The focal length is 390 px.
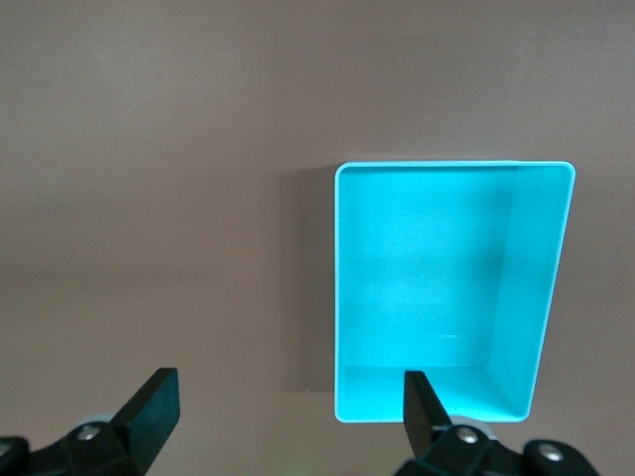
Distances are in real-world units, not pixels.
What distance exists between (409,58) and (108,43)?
1.163 ft

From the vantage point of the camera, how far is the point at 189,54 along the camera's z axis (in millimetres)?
450

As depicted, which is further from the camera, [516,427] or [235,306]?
[516,427]

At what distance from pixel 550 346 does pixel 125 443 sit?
0.600m

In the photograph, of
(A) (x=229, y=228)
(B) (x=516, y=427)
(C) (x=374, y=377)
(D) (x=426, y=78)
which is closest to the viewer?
(D) (x=426, y=78)

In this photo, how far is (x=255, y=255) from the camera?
20.48 inches

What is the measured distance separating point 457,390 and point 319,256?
263 millimetres

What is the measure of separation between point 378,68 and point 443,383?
1.393 feet

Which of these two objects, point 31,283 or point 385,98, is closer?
point 385,98

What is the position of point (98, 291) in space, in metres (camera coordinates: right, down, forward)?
(-0.312, 0.073, 0.538)

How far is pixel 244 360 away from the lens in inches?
22.31

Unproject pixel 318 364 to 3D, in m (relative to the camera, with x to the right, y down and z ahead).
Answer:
(-0.001, 0.185, 0.567)

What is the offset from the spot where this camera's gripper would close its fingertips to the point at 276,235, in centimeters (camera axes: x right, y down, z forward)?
(-4.7, -6.5, 34.8)

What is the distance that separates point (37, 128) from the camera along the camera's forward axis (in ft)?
1.561

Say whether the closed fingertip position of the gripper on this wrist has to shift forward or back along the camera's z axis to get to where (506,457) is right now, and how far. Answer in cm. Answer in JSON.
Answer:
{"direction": "back", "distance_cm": 6.2}

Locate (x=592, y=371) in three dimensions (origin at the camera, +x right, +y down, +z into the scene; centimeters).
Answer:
(40.6, 19.6, 56.6)

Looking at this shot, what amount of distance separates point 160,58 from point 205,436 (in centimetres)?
55.2

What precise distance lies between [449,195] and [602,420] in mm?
443

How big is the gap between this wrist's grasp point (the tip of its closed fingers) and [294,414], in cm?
47.9

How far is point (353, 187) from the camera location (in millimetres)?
494

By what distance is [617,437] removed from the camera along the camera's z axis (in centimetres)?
59.9

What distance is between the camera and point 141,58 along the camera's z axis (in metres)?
0.452

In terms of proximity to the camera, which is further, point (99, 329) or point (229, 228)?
point (99, 329)

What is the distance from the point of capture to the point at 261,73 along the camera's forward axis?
1.496 feet

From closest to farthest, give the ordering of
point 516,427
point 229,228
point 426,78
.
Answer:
point 426,78 → point 229,228 → point 516,427

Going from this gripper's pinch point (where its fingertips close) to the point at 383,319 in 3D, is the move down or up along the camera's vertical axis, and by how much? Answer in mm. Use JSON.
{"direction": "down", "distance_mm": 54}

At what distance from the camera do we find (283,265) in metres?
0.524
